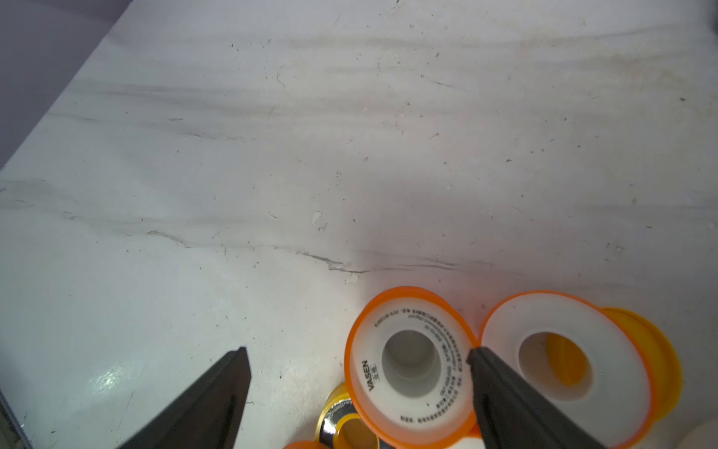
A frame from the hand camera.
1. Suppose the camera were aimed squarely at the yellow spool at (567,359). Which way, left or right, should it pan to center the orange-rimmed plastic sealing tape spool at (405,324)? Answer in JSON.
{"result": "left"}
2. Suppose the orange-rimmed plastic sealing tape spool at (405,324) is centered in the frame; which way should the camera turn to center the yellow spool at (567,359) instead, right or left? Answer in JSON.
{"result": "right"}
